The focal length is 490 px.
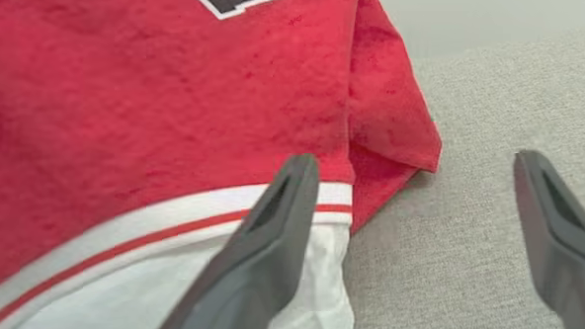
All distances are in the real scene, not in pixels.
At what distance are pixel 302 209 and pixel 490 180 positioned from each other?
20.9cm

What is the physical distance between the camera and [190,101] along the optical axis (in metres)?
0.202

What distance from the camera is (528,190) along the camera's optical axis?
9.0cm

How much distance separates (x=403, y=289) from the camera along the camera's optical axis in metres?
0.234

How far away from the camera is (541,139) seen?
0.290 m

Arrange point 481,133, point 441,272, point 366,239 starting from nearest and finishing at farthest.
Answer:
point 441,272
point 366,239
point 481,133

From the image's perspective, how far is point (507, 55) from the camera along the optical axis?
1.368 feet

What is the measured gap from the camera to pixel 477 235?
0.244 m

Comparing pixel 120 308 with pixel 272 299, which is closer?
pixel 272 299

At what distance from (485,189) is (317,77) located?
12.7cm

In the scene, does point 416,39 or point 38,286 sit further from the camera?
point 416,39

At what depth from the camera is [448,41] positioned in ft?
2.384

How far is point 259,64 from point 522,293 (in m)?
0.155

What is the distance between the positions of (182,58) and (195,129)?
28 millimetres

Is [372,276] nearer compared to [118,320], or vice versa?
[118,320]

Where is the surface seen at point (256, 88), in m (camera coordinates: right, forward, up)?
(-0.014, 0.209, 0.032)

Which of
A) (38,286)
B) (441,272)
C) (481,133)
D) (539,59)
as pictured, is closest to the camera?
(38,286)

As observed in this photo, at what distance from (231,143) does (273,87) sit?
2.9 cm

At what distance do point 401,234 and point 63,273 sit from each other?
154 millimetres

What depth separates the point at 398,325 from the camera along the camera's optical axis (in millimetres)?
221

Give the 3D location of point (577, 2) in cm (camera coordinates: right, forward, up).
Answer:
(43.7, 67.1, 25.0)

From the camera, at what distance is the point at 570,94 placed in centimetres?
32.5

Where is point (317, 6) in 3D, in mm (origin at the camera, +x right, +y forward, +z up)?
(11, 222, 72)
